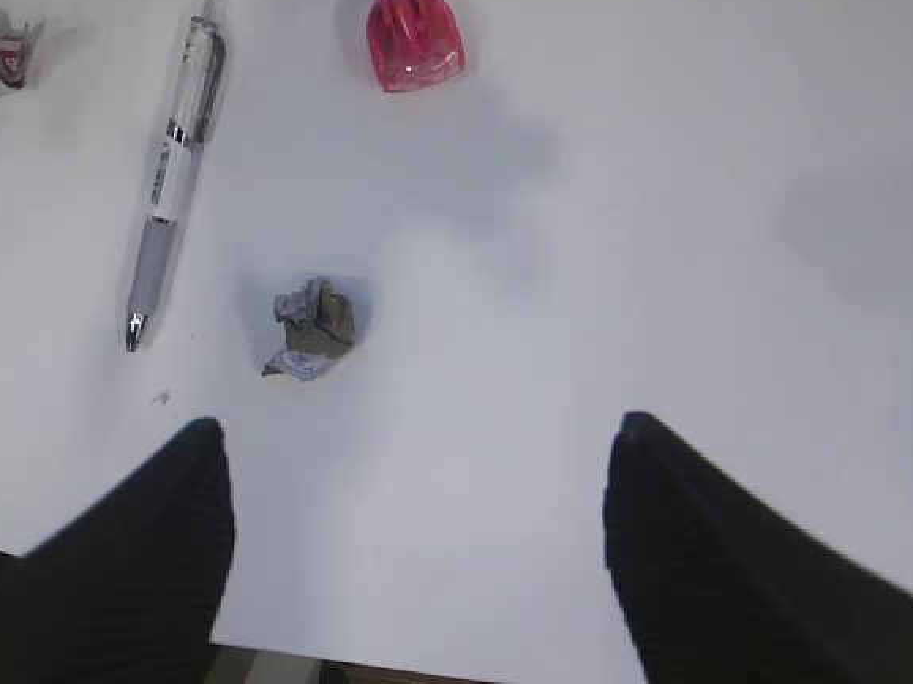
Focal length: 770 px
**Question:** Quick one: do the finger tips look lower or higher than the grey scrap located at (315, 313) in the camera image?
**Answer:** The finger tips are lower in the camera image.

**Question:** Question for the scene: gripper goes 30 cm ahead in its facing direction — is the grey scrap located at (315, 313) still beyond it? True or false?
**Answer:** false

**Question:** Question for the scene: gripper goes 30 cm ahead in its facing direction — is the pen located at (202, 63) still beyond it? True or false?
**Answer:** false

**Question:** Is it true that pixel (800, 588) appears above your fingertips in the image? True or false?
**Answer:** False.

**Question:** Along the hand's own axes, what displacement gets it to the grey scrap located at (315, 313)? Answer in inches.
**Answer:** It's 1.4 in left, 2.6 in down and 6.8 in forward in the gripper's frame.

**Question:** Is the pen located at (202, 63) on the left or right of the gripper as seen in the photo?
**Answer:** Should be left.

